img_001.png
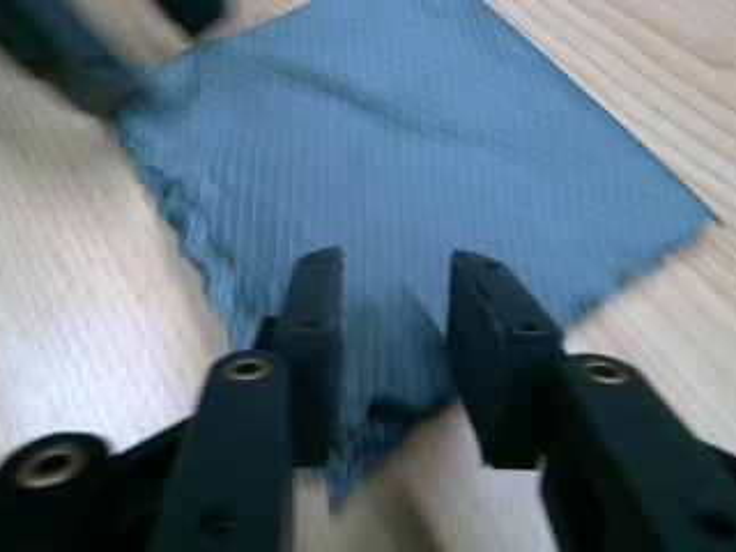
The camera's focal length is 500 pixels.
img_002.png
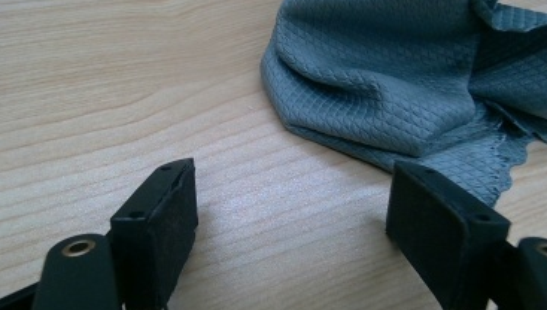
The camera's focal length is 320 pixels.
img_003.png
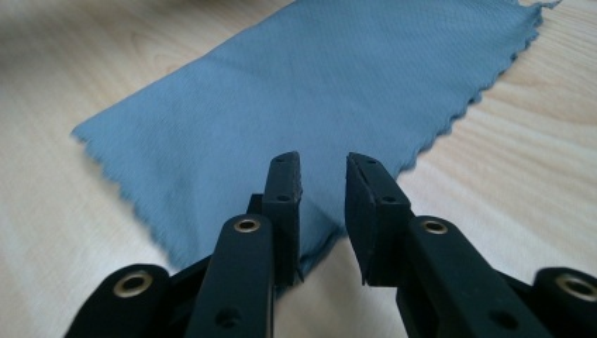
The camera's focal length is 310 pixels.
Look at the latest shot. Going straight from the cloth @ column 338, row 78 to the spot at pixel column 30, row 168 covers 157 millimeters.
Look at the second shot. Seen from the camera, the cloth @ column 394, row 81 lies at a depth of 111 millimeters.
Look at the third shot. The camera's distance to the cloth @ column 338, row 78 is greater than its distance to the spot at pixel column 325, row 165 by 27 millimeters.
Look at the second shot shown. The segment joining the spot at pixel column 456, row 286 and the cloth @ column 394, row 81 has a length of 68 millimeters.
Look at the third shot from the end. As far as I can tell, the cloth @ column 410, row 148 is 132 millimeters from the camera.
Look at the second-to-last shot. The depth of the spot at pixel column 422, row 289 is 97 millimeters.
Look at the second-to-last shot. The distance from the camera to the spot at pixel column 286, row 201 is 110 millimeters.
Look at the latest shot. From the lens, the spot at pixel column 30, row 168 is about 143 millimeters away.
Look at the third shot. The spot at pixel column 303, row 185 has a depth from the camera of 131 millimeters.
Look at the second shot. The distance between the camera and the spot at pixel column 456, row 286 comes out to 68 millimeters.
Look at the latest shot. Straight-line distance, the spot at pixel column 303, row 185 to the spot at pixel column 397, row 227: 63 millimeters.
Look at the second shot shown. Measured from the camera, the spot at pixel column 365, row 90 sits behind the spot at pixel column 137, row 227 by 50 millimeters.
